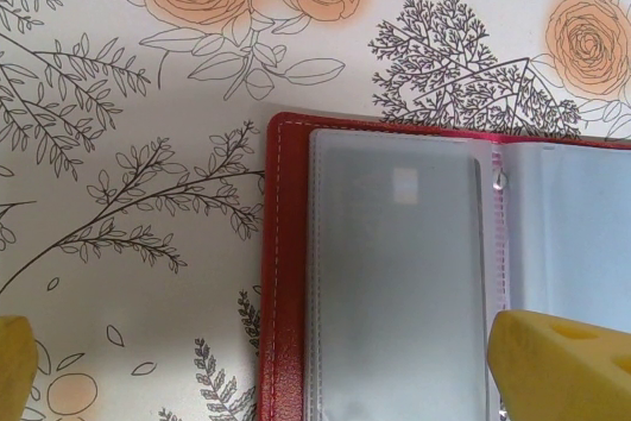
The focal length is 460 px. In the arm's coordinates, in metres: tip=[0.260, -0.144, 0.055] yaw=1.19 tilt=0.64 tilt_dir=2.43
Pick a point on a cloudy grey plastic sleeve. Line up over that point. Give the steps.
Cloudy grey plastic sleeve: at (393, 283)
Spot straight below the gripper: (229, 303)
Error right in the image ≈ 0.048 m
Error up in the image ≈ 0.005 m
Image right, in the arm's axes = (cos(yaw), sin(yaw)) = (cos(1.19), sin(1.19)) = (0.372, 0.928)
Image up, in the arm's axes = (-sin(yaw), cos(yaw)) = (-0.928, 0.372)
Move = error right * image right + error up * image up = 0.048 * (0.372, 0.928) + 0.005 * (-0.928, 0.372) = (0.013, 0.046) m
Goal = tip + move = (0.260, -0.144) + (0.013, 0.046) = (0.273, -0.098) m
Distance to move = sqrt(0.013^2 + 0.046^2) = 0.048 m
Lined up to begin with (within 0.02 m)? 0.048 >= 0.02, so no
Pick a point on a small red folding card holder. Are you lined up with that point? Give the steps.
Small red folding card holder: at (283, 271)
Spot straight below the gripper: (229, 303)
Error right in the image ≈ 0.016 m
Error up in the image ≈ 0.009 m
Image right, in the arm's axes = (cos(yaw), sin(yaw)) = (cos(1.19), sin(1.19)) = (0.372, 0.928)
Image up, in the arm's axes = (-sin(yaw), cos(yaw)) = (-0.928, 0.372)
Move = error right * image right + error up * image up = 0.016 * (0.372, 0.928) + 0.009 * (-0.928, 0.372) = (-0.002, 0.018) m
Goal = tip + move = (0.260, -0.144) + (-0.002, 0.018) = (0.258, -0.126) m
Distance to move = sqrt((-0.002)^2 + 0.018^2) = 0.018 m
Lined up (within 0.02 m)? 0.018 < 0.02, so yes
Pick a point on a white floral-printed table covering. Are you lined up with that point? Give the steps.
White floral-printed table covering: at (49, 57)
Spot straight below the gripper: (229, 303)
Error right in the image ≈ -0.052 m
Error up in the image ≈ 0.072 m
Image right, in the arm's axes = (cos(yaw), sin(yaw)) = (cos(1.19), sin(1.19)) = (0.372, 0.928)
Image up, in the arm's axes = (-sin(yaw), cos(yaw)) = (-0.928, 0.372)
Move = error right * image right + error up * image up = -0.052 * (0.372, 0.928) + 0.072 * (-0.928, 0.372) = (-0.086, -0.021) m
Goal = tip + move = (0.260, -0.144) + (-0.086, -0.021) = (0.174, -0.165) m
Distance to move = sqrt((-0.086)^2 + (-0.021)^2) = 0.089 m
Lined up (within 0.02 m)? 0.089 >= 0.02, so no
